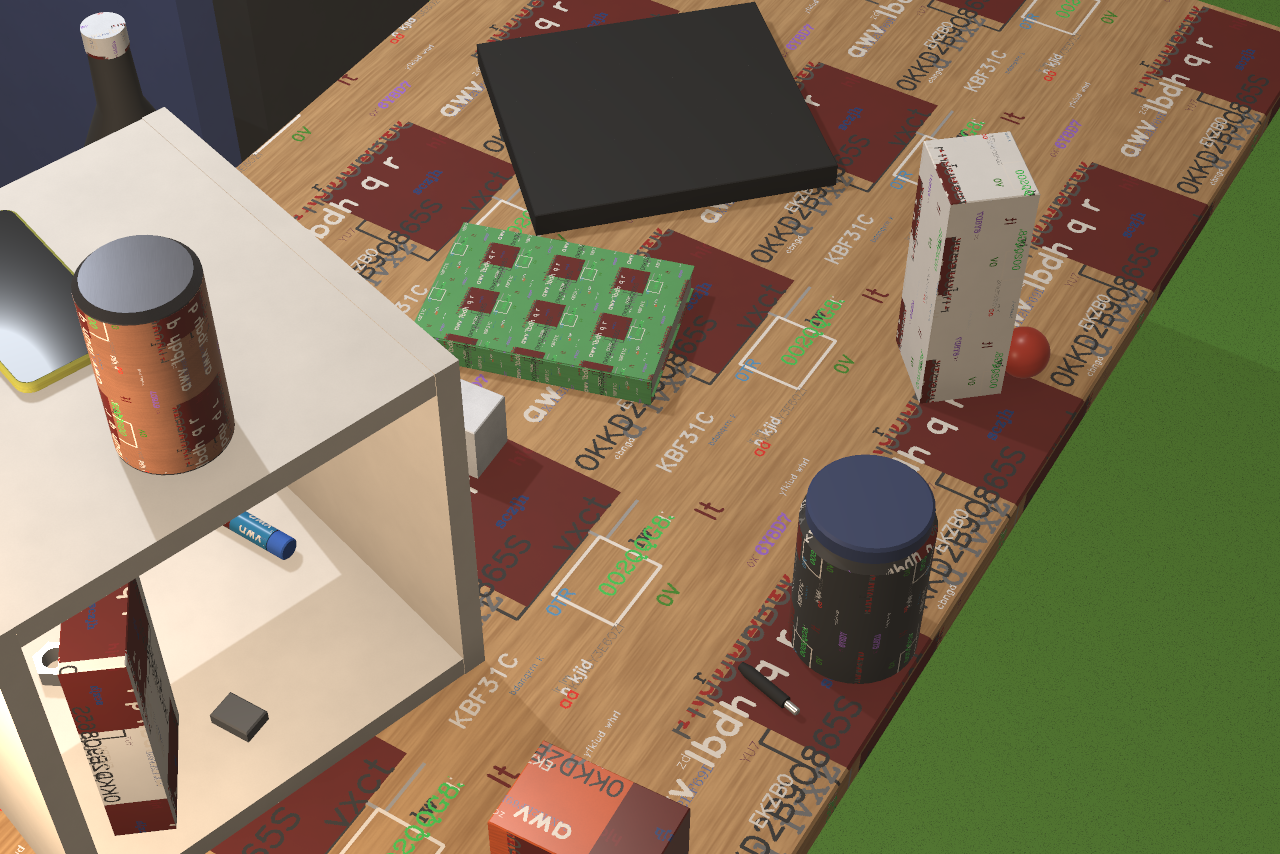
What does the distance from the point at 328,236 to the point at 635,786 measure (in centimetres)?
68.7

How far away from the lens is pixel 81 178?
4.109ft

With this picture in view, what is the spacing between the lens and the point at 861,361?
5.099 feet

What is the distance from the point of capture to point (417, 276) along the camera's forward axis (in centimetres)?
161.7

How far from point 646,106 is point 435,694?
61.6 cm

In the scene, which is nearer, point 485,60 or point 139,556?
point 139,556

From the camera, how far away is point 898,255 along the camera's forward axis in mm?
1637

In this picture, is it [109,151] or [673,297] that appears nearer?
[109,151]

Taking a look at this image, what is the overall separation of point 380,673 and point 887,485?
1.173 ft

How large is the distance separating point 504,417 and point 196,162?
0.320m

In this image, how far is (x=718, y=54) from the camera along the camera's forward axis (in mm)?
1780

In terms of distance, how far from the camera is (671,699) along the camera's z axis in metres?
1.339

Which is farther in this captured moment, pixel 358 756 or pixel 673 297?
pixel 673 297

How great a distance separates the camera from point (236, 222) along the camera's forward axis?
1.225m

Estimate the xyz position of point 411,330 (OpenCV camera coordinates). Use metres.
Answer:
(-0.132, -0.056, 1.162)

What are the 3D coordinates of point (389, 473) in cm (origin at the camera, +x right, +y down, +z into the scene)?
(-15.9, 3.0, 127.2)

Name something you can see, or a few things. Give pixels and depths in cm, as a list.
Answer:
- box [652, 117]: 172.0 cm
- can [154, 353]: 101.4 cm

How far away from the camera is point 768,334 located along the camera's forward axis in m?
1.574
